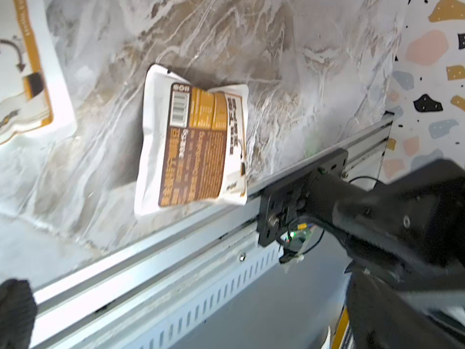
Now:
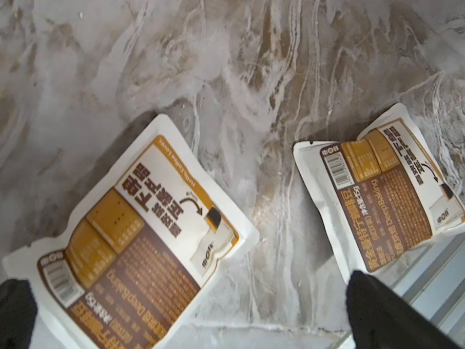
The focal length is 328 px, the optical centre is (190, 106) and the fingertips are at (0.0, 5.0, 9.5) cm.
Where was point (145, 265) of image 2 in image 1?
out of view
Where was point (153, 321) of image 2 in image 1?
out of view
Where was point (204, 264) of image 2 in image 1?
out of view
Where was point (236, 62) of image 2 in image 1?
out of view
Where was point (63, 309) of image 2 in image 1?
out of view
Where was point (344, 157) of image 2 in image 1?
[190, 100]
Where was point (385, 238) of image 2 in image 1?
[185, 184]
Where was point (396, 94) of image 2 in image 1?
[248, 77]
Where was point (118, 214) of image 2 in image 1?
out of view
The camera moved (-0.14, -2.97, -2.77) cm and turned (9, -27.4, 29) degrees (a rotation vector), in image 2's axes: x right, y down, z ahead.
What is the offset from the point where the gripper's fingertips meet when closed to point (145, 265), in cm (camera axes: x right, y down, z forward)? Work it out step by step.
In image 1: out of view, so can't triangulate
Estimated depth ≈ 17.6 cm
Right of the camera ≈ -2.4 cm
Down from the camera ≈ 7.9 cm
From the fingertips = (right, down, depth) - fingertips = (-2.4, 7.9, 17.6) - (0.0, 5.0, 9.5) = (-2.4, 2.9, 8.1) cm
Between the fingers? no
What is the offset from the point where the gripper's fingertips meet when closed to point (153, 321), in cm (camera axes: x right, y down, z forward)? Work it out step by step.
In image 1: out of view, so can't triangulate
Estimated depth ≈ 17.5 cm
Right of the camera ≈ -1.9 cm
Down from the camera ≈ 10.7 cm
From the fingertips = (right, down, depth) - fingertips = (-1.9, 10.7, 17.5) - (0.0, 5.0, 9.5) = (-1.9, 5.7, 8.0) cm
Between the fingers? no
